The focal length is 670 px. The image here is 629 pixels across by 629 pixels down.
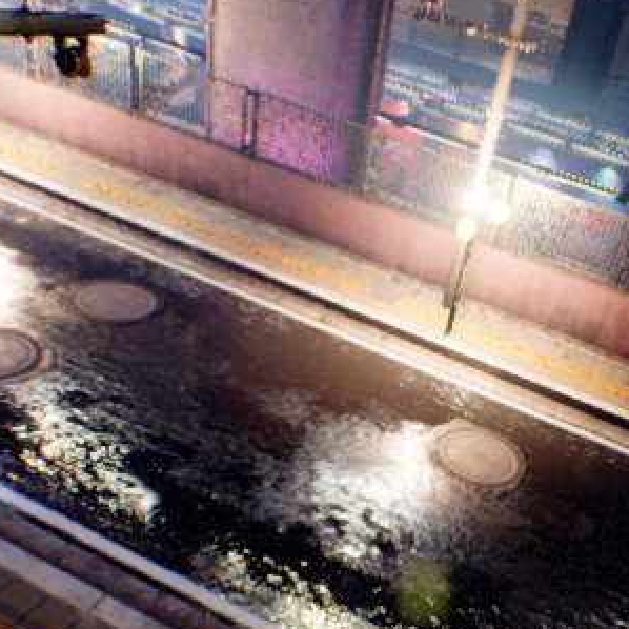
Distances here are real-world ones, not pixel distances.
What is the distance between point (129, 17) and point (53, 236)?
106 ft

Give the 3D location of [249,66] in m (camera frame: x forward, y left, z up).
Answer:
(14.91, 1.06, 4.75)

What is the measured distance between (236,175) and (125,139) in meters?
2.60

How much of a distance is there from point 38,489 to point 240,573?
7.26 feet

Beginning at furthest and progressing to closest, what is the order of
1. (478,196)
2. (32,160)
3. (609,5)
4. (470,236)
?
(609,5)
(32,160)
(478,196)
(470,236)

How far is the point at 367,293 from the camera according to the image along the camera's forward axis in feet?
38.3

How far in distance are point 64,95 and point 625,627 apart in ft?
46.9

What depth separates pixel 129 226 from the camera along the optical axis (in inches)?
512

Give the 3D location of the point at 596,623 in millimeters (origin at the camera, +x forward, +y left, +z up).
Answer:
(5951, -2805, -3094)

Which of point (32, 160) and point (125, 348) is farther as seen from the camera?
point (32, 160)

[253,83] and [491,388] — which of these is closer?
[491,388]

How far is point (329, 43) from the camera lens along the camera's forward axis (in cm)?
1382

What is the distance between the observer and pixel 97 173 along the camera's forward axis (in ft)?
48.6

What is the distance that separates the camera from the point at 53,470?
24.1ft

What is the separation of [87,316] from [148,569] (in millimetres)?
4780

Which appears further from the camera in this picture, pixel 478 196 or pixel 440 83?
pixel 440 83

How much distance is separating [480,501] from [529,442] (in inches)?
62.7

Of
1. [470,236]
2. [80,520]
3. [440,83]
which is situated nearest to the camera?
[80,520]

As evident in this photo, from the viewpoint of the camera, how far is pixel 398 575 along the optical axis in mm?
6365

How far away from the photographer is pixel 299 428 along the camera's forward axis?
27.6 feet

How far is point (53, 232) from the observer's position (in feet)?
41.2

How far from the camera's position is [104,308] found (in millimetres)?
10481

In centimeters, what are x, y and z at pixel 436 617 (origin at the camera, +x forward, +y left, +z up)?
(592, -115, -288)
